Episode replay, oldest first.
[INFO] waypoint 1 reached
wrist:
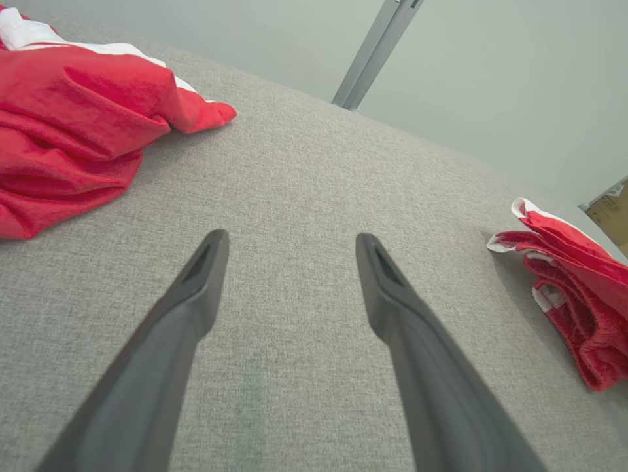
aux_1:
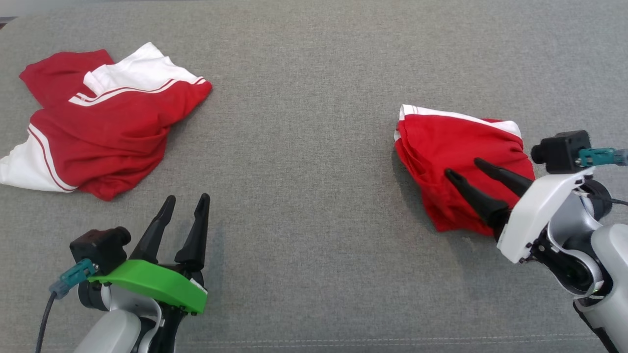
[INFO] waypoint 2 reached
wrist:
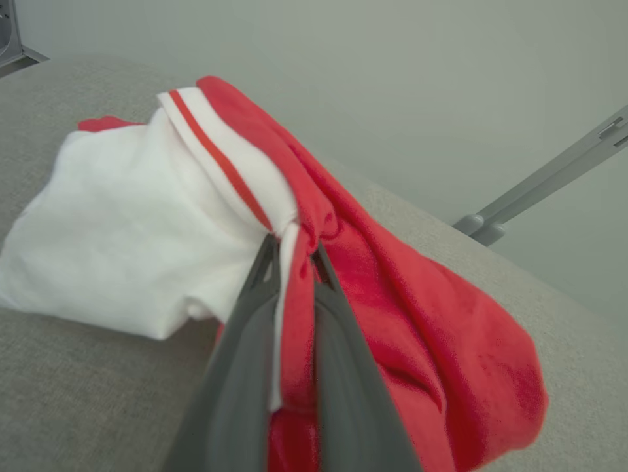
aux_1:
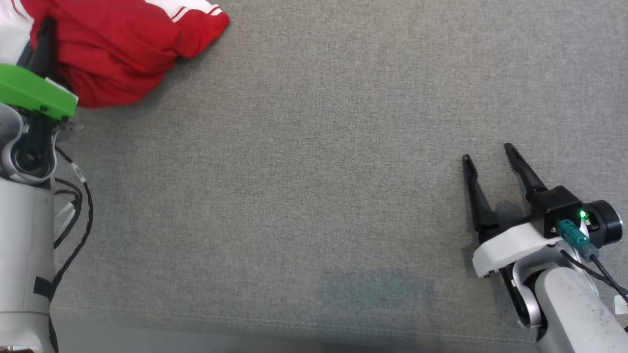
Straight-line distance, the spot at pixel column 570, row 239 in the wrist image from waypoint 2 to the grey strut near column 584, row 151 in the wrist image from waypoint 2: 0.22 m.
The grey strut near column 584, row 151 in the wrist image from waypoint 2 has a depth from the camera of 0.51 m.
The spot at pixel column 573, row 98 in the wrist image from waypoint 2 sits 0.45 m from the camera.
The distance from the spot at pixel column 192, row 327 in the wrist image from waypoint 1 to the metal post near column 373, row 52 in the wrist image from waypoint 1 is 0.68 m.
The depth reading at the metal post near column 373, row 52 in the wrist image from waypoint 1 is 0.62 m.
